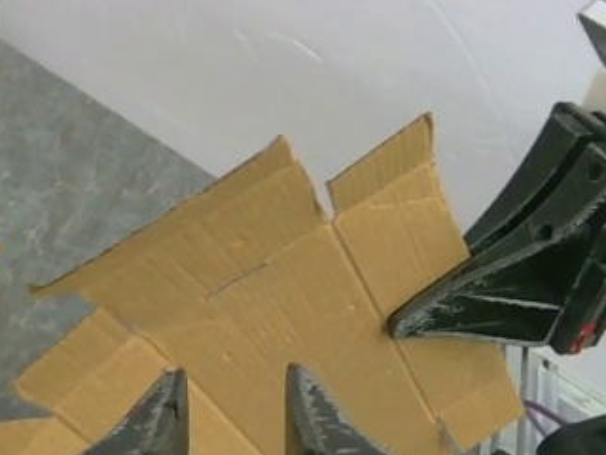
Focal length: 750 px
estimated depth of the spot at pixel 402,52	79.4cm.
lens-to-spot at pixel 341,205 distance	30.1cm.
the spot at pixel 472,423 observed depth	40.7cm.
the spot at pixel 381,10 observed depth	78.3cm.
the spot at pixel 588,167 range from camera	32.6cm.
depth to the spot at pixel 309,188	29.0cm.
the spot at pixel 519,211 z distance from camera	34.6cm.
